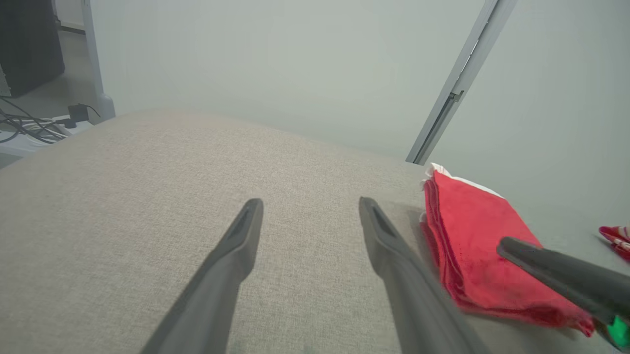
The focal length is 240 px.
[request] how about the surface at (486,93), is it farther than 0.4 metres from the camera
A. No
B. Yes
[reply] B
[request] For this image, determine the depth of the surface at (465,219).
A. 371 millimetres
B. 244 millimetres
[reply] B
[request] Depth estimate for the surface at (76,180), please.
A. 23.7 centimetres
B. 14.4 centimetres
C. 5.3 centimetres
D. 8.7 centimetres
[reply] A
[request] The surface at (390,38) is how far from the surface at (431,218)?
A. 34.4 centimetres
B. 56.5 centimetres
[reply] B
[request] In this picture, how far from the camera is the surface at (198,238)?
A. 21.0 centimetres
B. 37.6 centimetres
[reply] A
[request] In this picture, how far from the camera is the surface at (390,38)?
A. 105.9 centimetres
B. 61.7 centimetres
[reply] B
